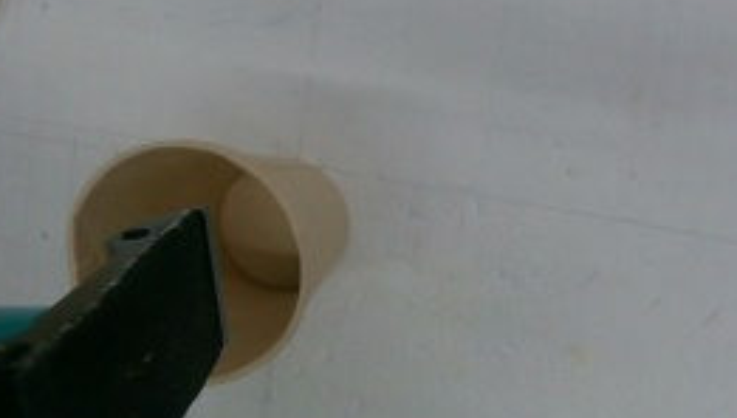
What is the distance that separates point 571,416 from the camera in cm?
24.0

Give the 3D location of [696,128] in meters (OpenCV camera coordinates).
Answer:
(0.124, -0.030, 0.217)

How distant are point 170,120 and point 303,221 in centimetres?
10.8

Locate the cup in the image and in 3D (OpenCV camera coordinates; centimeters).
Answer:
(264, 247), at (-4.1, 1.6, 25.8)

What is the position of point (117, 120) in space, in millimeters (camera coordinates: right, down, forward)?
(-103, -37, 270)

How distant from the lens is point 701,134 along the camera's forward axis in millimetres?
217

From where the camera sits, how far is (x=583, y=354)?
0.237 meters

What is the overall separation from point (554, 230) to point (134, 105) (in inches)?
7.09

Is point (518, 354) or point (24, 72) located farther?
point (24, 72)

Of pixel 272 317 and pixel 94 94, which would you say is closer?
pixel 272 317

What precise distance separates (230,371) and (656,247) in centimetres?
16.1

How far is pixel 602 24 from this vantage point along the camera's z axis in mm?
222

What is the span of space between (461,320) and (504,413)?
1.67 inches

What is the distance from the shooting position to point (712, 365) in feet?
0.738

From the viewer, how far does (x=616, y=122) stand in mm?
225

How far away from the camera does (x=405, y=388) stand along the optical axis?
0.834ft

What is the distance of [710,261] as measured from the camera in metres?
0.222

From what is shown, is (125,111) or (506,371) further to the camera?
(125,111)
